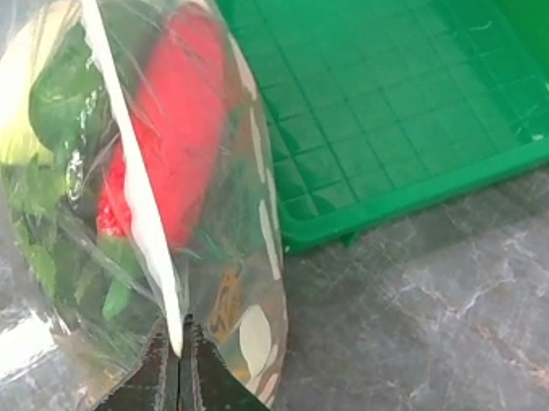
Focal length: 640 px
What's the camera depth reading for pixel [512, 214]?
Roughly 0.423 m.
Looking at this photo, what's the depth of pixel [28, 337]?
Its depth is about 0.355 m.
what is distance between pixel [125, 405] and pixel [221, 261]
I get 0.096 m.
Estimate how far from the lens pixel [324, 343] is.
Around 0.373 m.
